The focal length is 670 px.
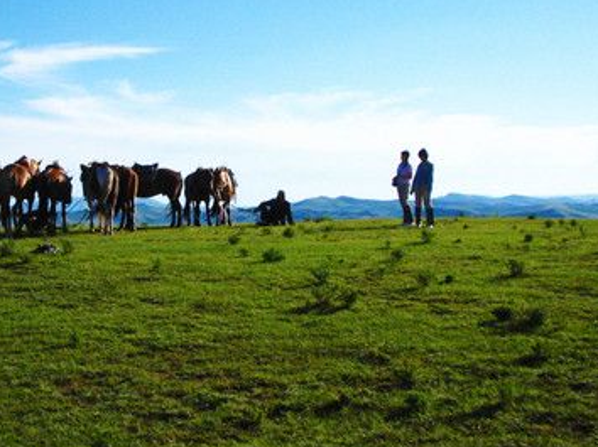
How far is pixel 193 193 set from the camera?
37.5 meters

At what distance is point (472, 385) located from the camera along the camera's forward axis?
425 inches

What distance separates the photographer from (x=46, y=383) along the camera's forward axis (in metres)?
11.0

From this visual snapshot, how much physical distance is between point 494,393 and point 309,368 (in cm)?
287

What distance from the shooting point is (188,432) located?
9.56 m

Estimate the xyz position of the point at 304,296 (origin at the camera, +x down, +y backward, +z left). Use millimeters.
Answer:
(1639, -15583, -102)

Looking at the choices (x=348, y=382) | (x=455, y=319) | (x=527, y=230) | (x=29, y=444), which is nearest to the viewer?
(x=29, y=444)

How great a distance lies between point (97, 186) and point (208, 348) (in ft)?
61.3

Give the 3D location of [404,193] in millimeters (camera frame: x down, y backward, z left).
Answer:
(-1390, -30891, -4657)

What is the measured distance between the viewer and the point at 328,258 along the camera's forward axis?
19.6m

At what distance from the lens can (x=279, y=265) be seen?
18789 millimetres

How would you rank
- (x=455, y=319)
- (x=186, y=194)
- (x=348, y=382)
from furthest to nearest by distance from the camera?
(x=186, y=194)
(x=455, y=319)
(x=348, y=382)

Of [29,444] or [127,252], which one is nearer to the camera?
[29,444]

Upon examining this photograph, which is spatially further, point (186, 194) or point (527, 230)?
point (186, 194)

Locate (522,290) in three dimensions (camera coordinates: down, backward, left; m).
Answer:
(1.45, -15.61, -4.85)

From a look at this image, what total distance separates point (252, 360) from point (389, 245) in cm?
1143

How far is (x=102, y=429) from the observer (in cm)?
959

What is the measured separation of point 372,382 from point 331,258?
28.7 feet

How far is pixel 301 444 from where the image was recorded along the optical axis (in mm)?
9316

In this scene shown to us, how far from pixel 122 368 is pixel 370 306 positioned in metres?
5.59

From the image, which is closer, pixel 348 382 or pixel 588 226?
pixel 348 382

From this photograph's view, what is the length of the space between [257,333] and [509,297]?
559 cm

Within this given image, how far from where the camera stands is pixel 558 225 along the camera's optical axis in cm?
3162
